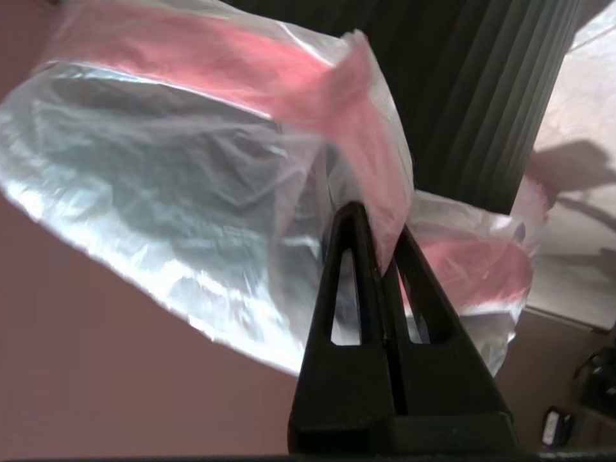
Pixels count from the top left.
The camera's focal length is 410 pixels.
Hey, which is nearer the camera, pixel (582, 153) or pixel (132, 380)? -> pixel (582, 153)
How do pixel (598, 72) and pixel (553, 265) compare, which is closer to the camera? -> pixel (598, 72)
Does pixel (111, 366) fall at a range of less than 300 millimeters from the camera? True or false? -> false
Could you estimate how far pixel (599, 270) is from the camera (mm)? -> approximately 697 millimeters
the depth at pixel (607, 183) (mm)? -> approximately 457 millimeters
